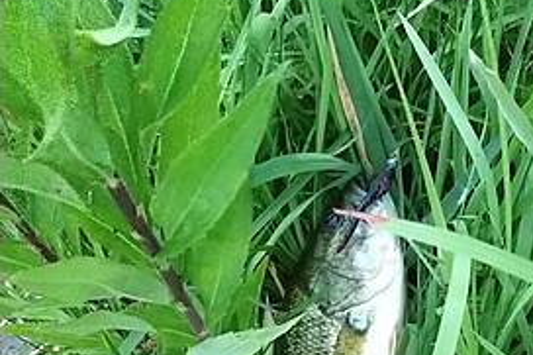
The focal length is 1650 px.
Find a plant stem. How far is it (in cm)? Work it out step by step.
Pixel: (153, 253)
Endpoints: (112, 179), (204, 338)
Apparent size = sqrt((204 - 112)^2 + (338 - 179)^2) = 184 px
Actual size: about 9.9 cm
Depth = focal length * actual size / apparent size = 1650 * 9.9 / 184 = 88.8 cm
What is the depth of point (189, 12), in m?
0.84
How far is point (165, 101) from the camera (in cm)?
85.7
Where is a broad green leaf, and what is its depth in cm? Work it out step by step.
Pixel: (212, 171)
Endpoints: (163, 255), (281, 71)
Apparent size = sqrt((281 - 163)^2 + (255 - 71)^2) = 219 px
Actual size: about 11.6 cm
Depth = focal length * actual size / apparent size = 1650 * 11.6 / 219 = 87.4 cm
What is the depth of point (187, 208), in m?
0.89
